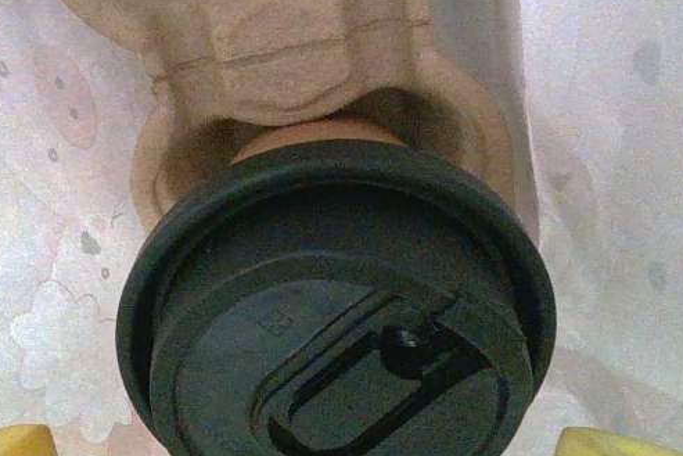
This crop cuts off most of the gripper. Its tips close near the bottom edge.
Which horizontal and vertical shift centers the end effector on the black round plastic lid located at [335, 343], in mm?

The offset is 5 millimeters right and 16 millimeters up.

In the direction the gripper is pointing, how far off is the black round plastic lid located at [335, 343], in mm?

Still 10 millimeters.

